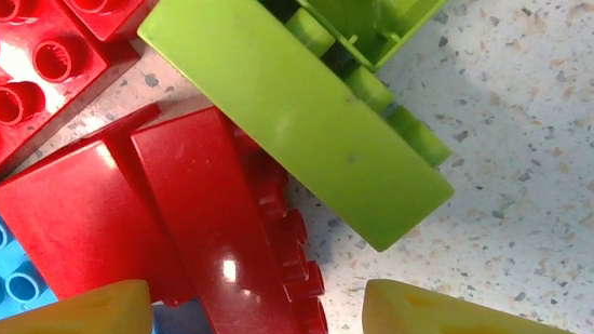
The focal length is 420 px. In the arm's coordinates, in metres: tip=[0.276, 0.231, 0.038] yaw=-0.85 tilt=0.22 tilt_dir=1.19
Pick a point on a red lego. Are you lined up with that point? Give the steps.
Red lego: pixel (9, 68)
Going straight down, the gripper lands at: (256, 299)
Offset right in the picture ≈ -0.058 m
Offset up in the picture ≈ 0.049 m
Picture right, in the arm's axes = (cos(yaw), sin(yaw)) = (cos(-0.85), sin(-0.85)) = (0.660, -0.751)
Picture up, in the arm's axes = (-sin(yaw), cos(yaw)) = (0.751, 0.660)
Move = offset right · picture right + offset up · picture up = -0.058 · (0.660, -0.751) + 0.049 · (0.751, 0.660) = (-0.001, 0.076) m
Target = tip + move = (0.276, 0.231) + (-0.001, 0.076) = (0.275, 0.307) m
Length of the move = √((-0.001)² + 0.076²) = 0.076 m
Lined up (within 0.02 m)? 0.076 ≥ 0.02, so no
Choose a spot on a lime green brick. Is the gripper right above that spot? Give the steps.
Lime green brick: pixel (328, 132)
Going straight down, the gripper lands at: (256, 299)
Offset right in the picture ≈ 0.014 m
Offset up in the picture ≈ 0.038 m
Picture right, in the arm's axes = (cos(yaw), sin(yaw)) = (cos(-0.85), sin(-0.85)) = (0.660, -0.751)
Picture up, in the arm's axes = (-sin(yaw), cos(yaw)) = (0.751, 0.660)
Move = offset right · picture right + offset up · picture up = 0.014 · (0.660, -0.751) + 0.038 · (0.751, 0.660) = (0.038, 0.015) m
Target = tip + move = (0.276, 0.231) + (0.038, 0.015) = (0.314, 0.246) m
Length of the move = √(0.038² + 0.015²) = 0.041 m
Lined up (within 0.02 m)? 0.041 ≥ 0.02, so no
